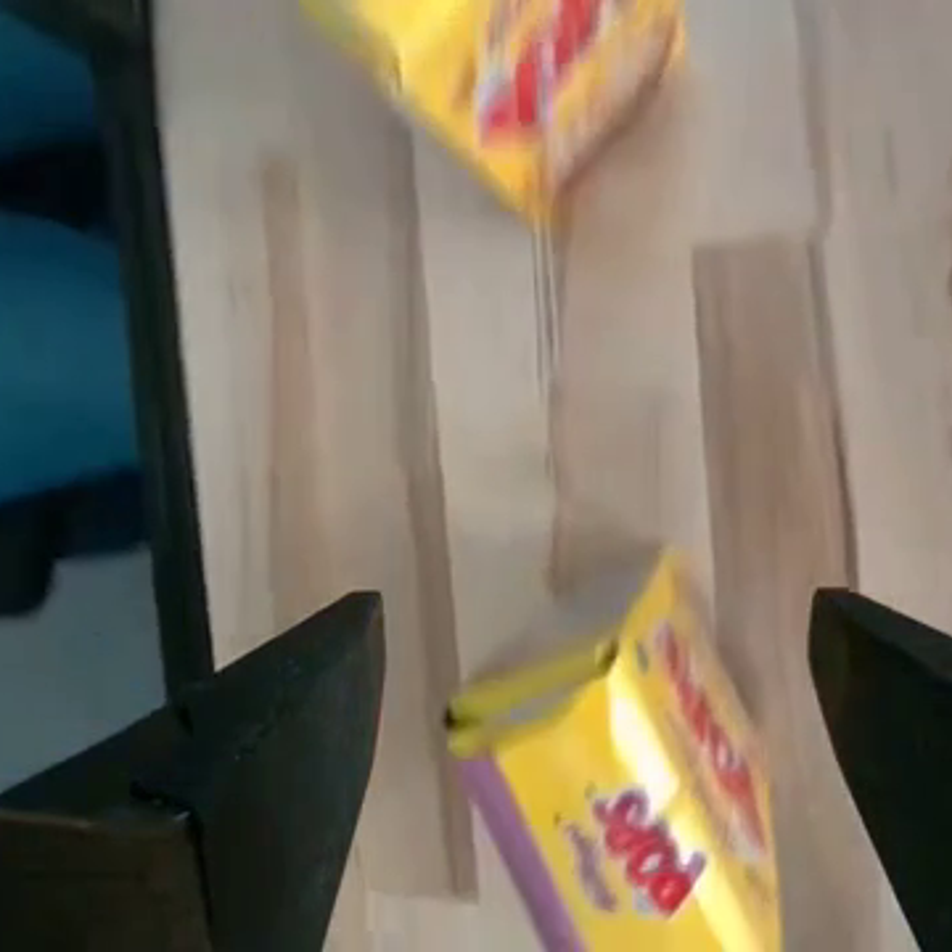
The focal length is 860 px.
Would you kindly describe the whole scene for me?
Two shiny yellow packages with red lettering lie on a light wooden surface made of strips in varied tones, one at the top and one near the bottom. Black gripper jaws reach in from the lower left and right. Along the left side there is a dark edge with blue shapes beyond it, and the picture is somewhat blurry.
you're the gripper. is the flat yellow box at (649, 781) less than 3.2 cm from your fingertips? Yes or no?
no
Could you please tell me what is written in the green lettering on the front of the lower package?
The lettering is actually red, not green.
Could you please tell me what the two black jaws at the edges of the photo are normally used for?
They are normally used for gripping and picking up objects.
